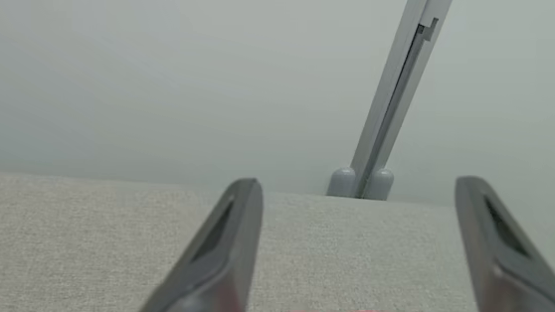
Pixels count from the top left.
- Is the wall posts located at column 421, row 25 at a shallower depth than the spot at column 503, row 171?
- Yes
